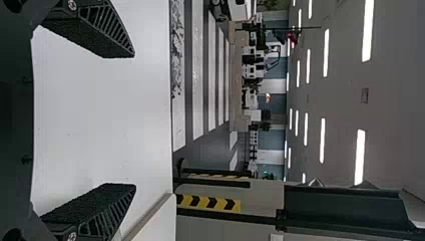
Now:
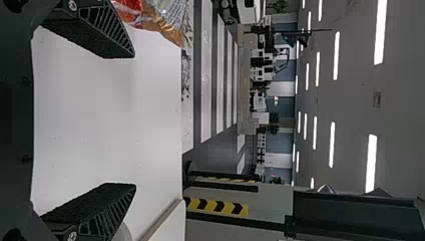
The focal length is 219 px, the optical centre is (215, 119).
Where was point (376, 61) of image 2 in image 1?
[364, 58]
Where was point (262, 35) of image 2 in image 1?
[253, 32]
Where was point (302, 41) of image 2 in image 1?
[292, 39]
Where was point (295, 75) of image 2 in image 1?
[286, 72]
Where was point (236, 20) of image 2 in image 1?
[227, 17]
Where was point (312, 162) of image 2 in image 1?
[303, 158]
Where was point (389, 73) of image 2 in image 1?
[376, 70]
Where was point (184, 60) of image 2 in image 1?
[175, 57]
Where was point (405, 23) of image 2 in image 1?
[391, 21]
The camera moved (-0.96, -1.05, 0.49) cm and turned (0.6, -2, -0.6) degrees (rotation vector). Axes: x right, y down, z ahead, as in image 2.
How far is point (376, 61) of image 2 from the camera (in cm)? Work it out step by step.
Match in image 1: (364, 58)
Lens distortion: small
Without the rotation = (364, 58) rotated by (-0.6, 2, 0.6) degrees = (376, 61)
Shift in x = 376 - 376 = 0 px, too small to triangulate
Depth by eye ≈ 351.9 cm
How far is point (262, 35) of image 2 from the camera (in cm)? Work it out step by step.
Match in image 1: (253, 32)
Lens distortion: small
Without the rotation = (253, 32) rotated by (-0.6, 2, 0.6) degrees = (262, 35)
Shift in x = 262 - 262 = 0 px, too small to triangulate
Depth by eye ≈ 864.7 cm
